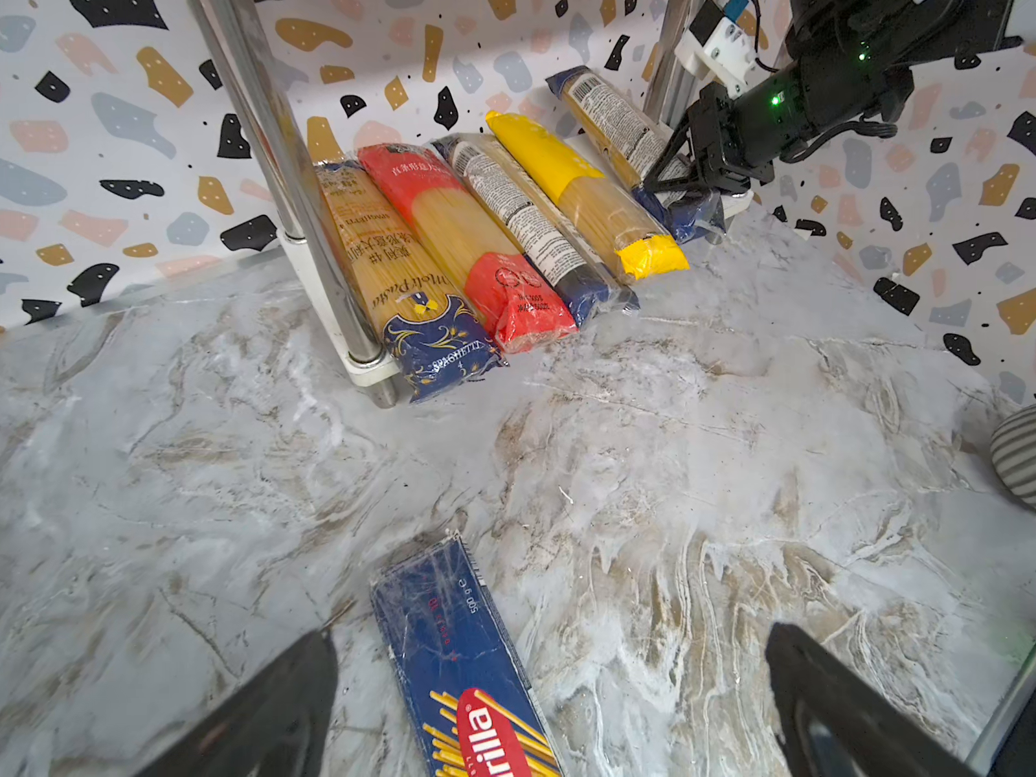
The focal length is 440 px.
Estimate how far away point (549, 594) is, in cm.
33.7
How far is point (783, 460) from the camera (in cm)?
41.8
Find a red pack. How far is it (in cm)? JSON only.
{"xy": [511, 295], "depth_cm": 33.8}
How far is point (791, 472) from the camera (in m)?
0.413
